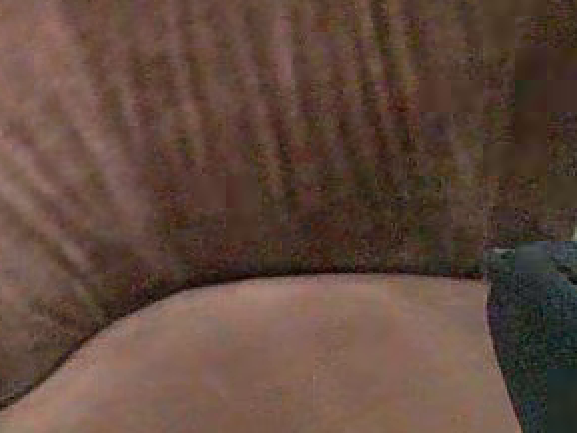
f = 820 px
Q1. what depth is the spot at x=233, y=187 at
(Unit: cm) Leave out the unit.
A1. 78

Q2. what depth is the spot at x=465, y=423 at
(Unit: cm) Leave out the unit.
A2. 62

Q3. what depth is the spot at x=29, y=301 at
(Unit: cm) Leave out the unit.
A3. 75

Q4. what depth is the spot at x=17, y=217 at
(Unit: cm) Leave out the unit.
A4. 74

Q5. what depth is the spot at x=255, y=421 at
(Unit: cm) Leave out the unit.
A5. 65

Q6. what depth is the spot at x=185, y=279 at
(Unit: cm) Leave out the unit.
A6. 84

